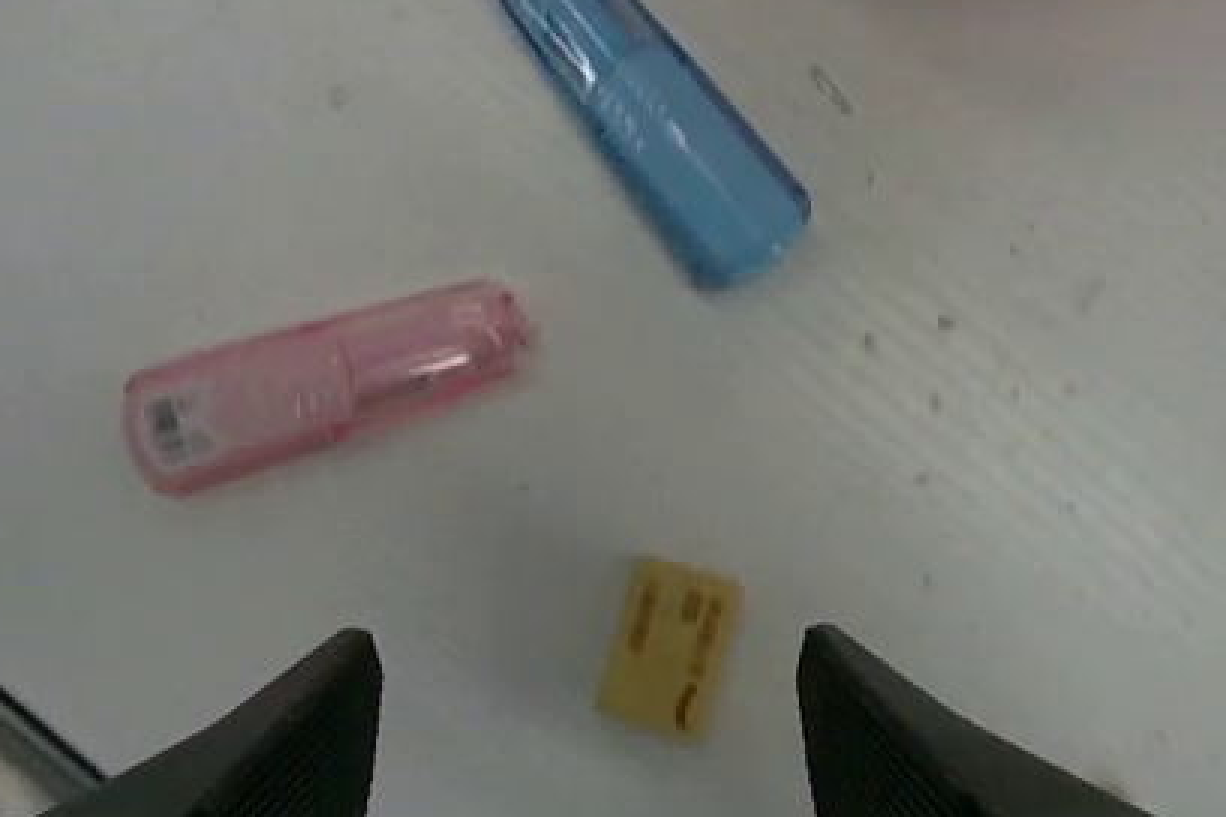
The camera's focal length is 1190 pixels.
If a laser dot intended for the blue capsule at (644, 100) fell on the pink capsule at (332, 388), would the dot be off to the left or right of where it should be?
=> left
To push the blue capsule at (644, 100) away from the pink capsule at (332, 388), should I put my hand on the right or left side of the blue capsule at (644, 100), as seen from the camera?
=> left
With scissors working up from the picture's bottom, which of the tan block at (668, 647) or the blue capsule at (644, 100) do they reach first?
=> the tan block
